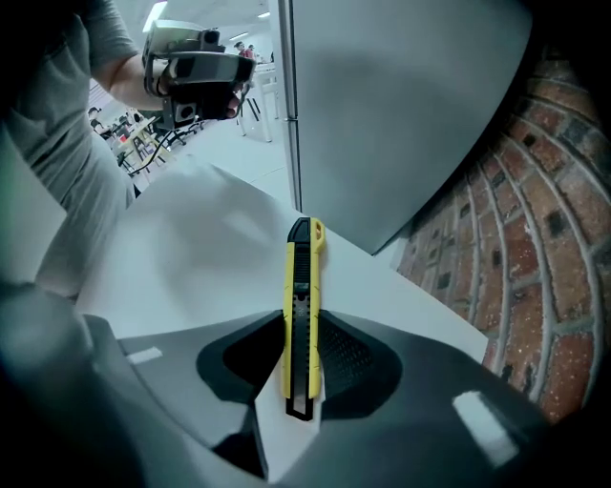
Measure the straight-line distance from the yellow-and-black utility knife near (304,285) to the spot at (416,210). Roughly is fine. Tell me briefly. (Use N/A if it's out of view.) About 52 cm apart.
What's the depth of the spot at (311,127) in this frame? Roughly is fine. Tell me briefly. I'd say 39 cm.
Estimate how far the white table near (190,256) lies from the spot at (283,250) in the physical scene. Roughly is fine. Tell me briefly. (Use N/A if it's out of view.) Roughly 10 cm.
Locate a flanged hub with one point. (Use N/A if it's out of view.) N/A
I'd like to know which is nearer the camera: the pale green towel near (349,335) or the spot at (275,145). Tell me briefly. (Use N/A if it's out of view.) N/A
